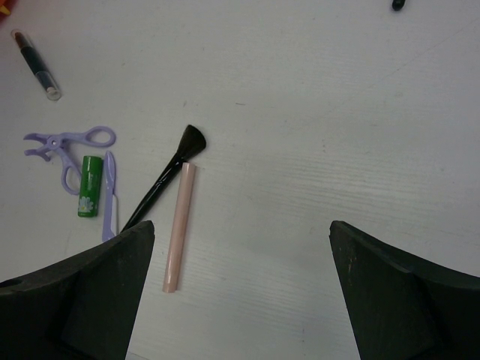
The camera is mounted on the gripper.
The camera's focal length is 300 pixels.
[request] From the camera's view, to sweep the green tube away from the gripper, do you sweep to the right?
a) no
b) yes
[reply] a
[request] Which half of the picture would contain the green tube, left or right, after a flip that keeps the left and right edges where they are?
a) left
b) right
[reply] a
